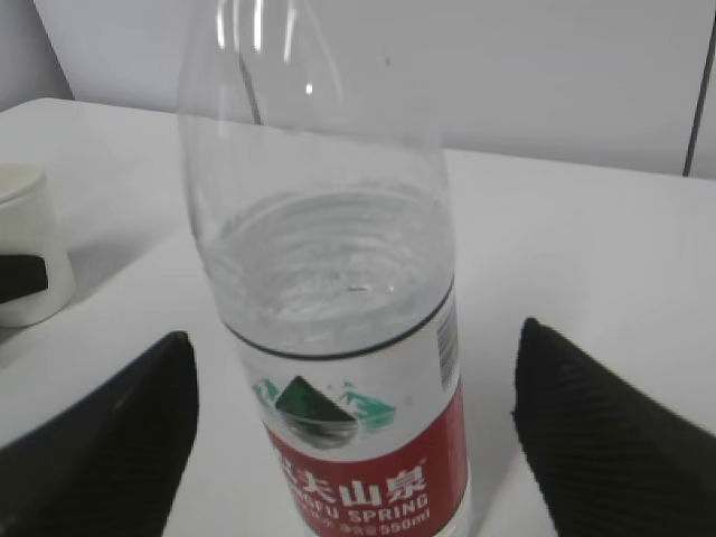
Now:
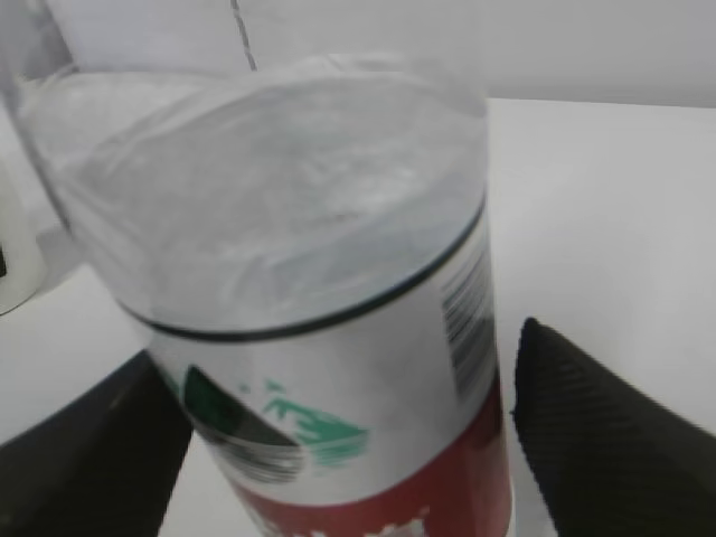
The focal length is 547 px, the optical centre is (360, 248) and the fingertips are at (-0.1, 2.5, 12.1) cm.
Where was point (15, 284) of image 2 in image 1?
[51, 296]
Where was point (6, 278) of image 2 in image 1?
[46, 291]
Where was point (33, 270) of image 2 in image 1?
[65, 283]
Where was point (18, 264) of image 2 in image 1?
[55, 278]
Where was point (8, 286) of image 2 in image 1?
[47, 298]
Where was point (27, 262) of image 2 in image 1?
[62, 276]
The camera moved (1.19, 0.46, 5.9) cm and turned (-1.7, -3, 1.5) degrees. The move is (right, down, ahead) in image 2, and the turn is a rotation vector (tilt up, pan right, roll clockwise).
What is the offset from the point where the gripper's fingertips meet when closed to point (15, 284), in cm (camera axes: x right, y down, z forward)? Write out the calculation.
In image 1: (51, 296)
Lens distortion: small
With the camera's turn undone = (51, 296) rotated by (1.7, 3, -1.5) degrees = (89, 286)
Parallax in x = 89 - 15 = 74 px
Pixels from centre = 89 - 360 = -271 px
Depth = (focal length * move right - pixels from centre * move ahead) / parallax = (547 * 1.19 - (-271) * 5.9) / 74 = (650.93 - (-1598.9)) / 74 = 2249.83 / 74 = 30.4 cm
Right of the camera: about -19.0 cm
Down from the camera: about 2.0 cm
Offset = (right, down, depth) - fingertips = (-19.0, 2.0, 30.4) - (-0.1, 2.5, 12.1) = (-18.9, -0.5, 18.3) cm
If I closed now, would that point be between the fingertips? no
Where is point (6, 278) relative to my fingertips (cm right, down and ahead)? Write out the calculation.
In image 1: (46, 291)
Lens distortion: small
With the camera's turn undone = (46, 291) rotated by (1.7, 3, -1.5) degrees = (85, 281)
Parallax in x = 85 - 6 = 79 px
Pixels from centre = 85 - 360 = -275 px
Depth = (focal length * move right - pixels from centre * move ahead) / parallax = (547 * 1.19 - (-275) * 5.9) / 79 = (650.93 - (-1622.5)) / 79 = 2273.43 / 79 = 28.8 cm
Right of the camera: about -18.5 cm
Down from the camera: about 1.6 cm
Offset = (right, down, depth) - fingertips = (-18.5, 1.6, 28.8) - (-0.1, 2.5, 12.1) = (-18.4, -0.9, 16.7) cm
If I closed now, would that point be between the fingertips? no
